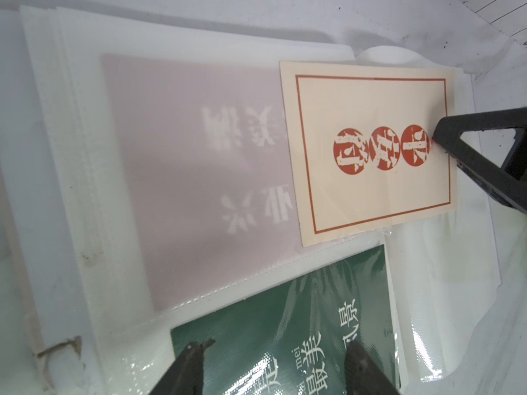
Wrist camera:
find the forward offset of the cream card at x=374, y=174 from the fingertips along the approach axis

10.4 cm.

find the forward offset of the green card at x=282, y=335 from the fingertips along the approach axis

3.6 cm.

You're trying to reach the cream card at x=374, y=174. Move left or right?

Right.

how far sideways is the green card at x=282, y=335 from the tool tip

1.0 cm right.

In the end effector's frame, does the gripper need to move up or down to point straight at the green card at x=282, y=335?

Down.

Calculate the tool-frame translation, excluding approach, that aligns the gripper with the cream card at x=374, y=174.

7.5 cm right and 2.7 cm up.

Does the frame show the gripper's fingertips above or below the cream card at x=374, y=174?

Below.

